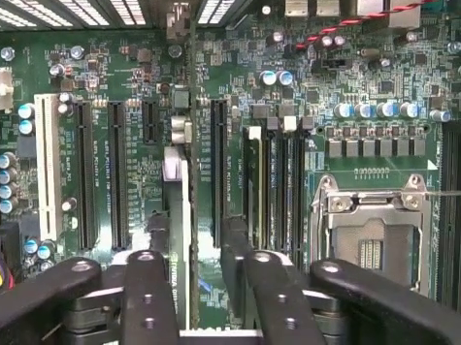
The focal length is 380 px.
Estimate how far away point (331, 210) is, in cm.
23.1
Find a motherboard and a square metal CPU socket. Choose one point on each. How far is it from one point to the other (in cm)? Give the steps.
Motherboard: at (341, 143), depth ≈ 22.7 cm
Square metal CPU socket: at (377, 231), depth ≈ 23.4 cm
Offset in the image plane ≈ 6.0 cm
Depth offset = 23.4 - 22.7 = 0.7 cm
Distance = sqrt(offset in the image plane^2 + depth offset^2) = sqrt(6.0^2 + 0.7^2) = 6.0 cm
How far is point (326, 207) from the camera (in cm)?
23.3
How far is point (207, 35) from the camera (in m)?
0.228
